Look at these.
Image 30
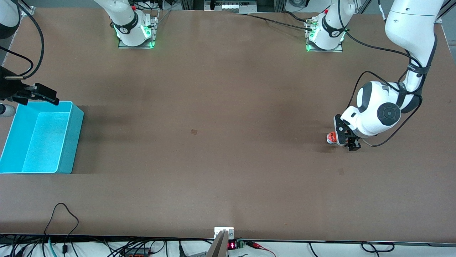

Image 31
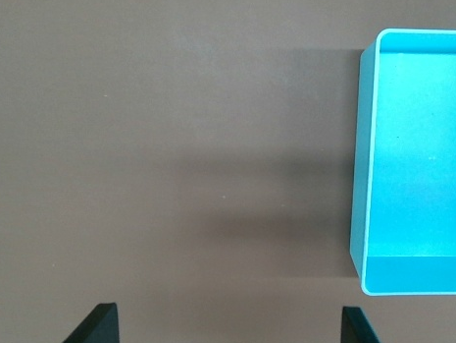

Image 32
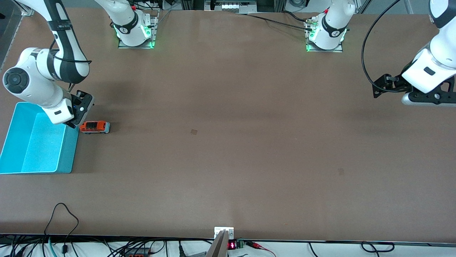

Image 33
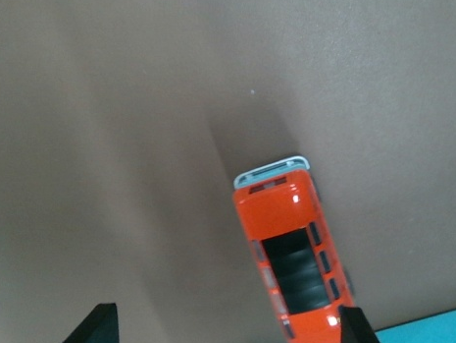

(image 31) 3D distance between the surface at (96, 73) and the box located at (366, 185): 39.1 cm
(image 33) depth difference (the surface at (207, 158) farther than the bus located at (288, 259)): 4.9 cm
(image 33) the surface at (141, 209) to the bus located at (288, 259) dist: 11.8 cm
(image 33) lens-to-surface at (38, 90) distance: 27.2 cm
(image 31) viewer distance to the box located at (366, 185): 44.6 cm
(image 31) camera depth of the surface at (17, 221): 58.6 cm
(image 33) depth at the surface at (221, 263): 27.7 cm
